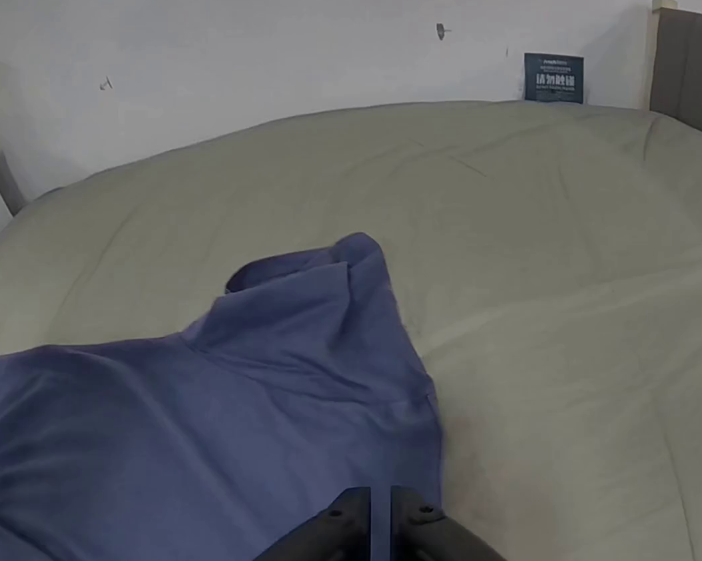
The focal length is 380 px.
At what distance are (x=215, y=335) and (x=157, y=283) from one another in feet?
0.568

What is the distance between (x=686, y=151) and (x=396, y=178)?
544 mm

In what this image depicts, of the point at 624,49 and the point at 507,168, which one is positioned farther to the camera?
the point at 624,49

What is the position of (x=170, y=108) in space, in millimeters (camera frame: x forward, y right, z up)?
(1002, -544, 530)

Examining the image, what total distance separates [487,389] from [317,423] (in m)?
0.117

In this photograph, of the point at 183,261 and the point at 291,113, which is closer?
the point at 183,261

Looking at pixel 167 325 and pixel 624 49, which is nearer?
pixel 167 325

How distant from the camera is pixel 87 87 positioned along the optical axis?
0.943 meters

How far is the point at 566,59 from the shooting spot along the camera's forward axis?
32.50 inches

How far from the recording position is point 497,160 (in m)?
0.513

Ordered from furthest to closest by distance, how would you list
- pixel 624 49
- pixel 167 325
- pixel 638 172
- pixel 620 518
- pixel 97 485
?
1. pixel 624 49
2. pixel 638 172
3. pixel 167 325
4. pixel 97 485
5. pixel 620 518

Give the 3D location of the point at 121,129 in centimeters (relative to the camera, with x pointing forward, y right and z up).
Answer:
(103.9, -74.1, 50.6)

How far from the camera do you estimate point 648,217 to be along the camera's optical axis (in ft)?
1.156

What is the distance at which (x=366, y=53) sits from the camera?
89.6 centimetres

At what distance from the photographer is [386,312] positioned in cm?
29.7

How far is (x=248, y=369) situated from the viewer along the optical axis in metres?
0.276

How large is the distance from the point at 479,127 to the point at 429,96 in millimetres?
371

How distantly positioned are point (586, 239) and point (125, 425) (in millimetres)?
456

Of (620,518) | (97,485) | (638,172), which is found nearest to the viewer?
(620,518)

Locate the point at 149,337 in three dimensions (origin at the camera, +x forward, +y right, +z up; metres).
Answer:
(0.340, -0.201, -0.050)

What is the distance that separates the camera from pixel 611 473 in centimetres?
17.1

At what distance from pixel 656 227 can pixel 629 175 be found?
14.2 cm

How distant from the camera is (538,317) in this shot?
10.87 inches
